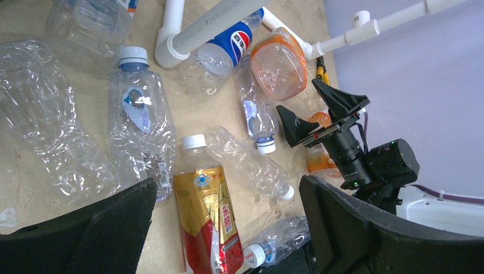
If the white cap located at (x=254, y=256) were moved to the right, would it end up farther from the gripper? Yes.
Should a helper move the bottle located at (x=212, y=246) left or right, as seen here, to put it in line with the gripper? right
